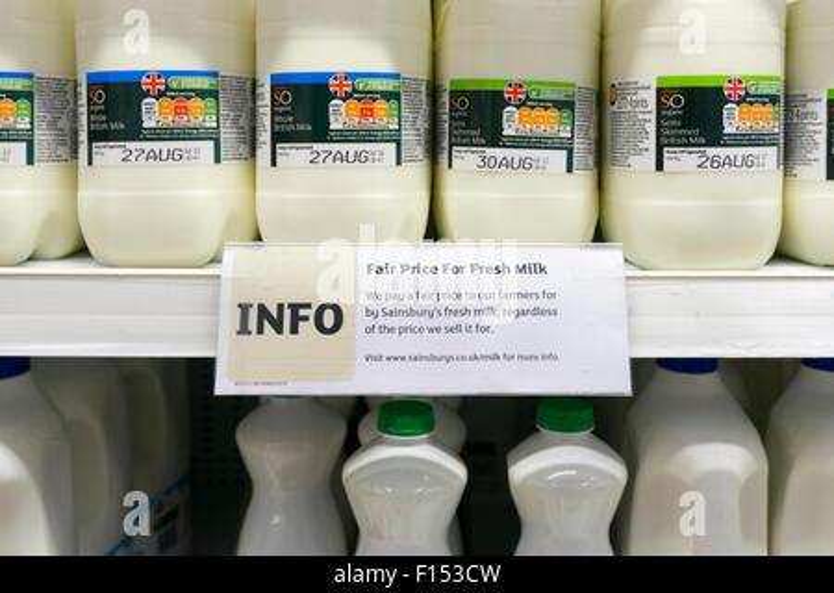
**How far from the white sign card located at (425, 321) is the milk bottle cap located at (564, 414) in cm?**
13.9

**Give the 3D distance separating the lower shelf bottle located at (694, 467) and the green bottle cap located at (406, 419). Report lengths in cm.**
20.8

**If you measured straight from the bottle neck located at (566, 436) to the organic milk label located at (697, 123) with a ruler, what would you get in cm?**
23.5

